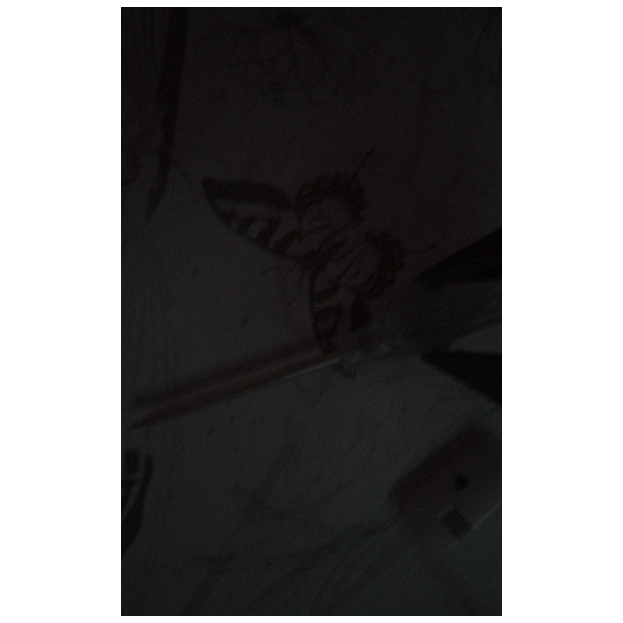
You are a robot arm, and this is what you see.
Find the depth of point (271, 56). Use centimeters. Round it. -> About 9 centimeters
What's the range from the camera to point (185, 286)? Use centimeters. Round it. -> About 8 centimeters
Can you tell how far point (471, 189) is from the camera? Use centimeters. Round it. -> About 10 centimeters
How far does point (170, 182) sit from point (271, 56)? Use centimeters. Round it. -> About 6 centimeters
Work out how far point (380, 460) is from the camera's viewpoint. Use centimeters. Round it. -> About 9 centimeters
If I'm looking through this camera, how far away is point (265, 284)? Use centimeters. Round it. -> About 9 centimeters
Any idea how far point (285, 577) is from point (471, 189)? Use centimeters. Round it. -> About 18 centimeters
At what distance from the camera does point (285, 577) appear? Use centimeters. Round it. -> About 9 centimeters
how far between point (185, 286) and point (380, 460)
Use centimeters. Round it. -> About 10 centimeters
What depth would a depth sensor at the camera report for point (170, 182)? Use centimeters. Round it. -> About 8 centimeters
